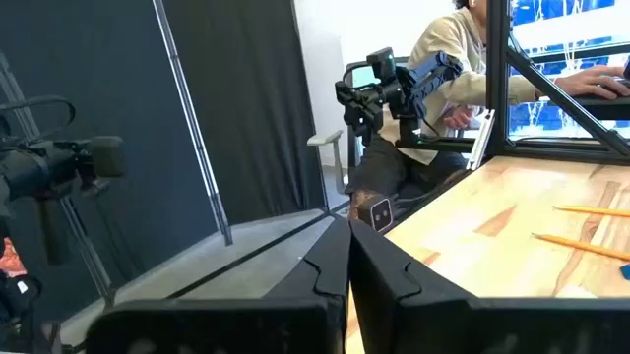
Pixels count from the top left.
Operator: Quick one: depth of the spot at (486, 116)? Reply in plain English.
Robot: The range from the camera to the spot at (486, 116) is 70.5 centimetres.
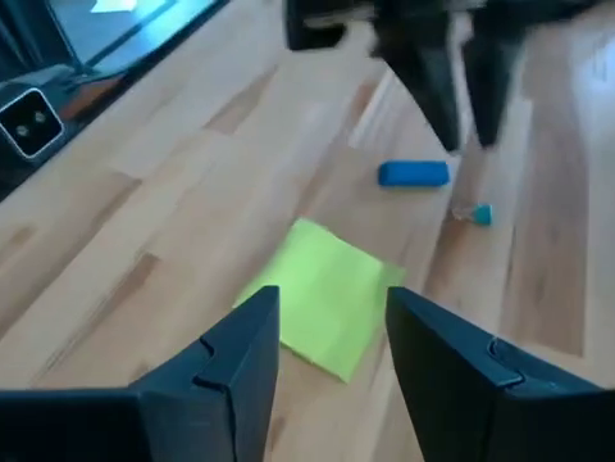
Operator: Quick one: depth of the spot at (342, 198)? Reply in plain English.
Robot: The range from the camera to the spot at (342, 198) is 29.4 centimetres.
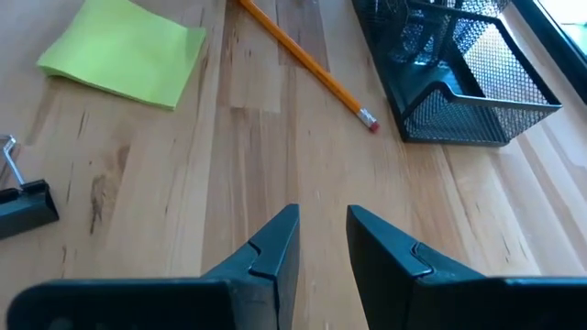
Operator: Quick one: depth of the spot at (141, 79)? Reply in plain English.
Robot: The range from the camera to the spot at (141, 79) is 18.5 centimetres.
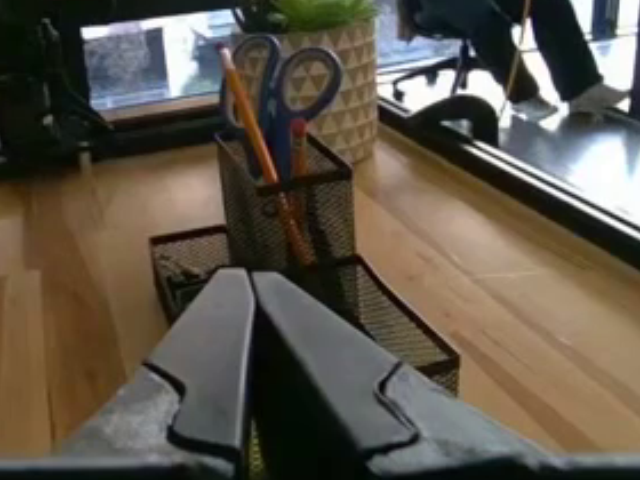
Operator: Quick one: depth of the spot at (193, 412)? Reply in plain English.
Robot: The range from the camera to the spot at (193, 412) is 6.5 centimetres.
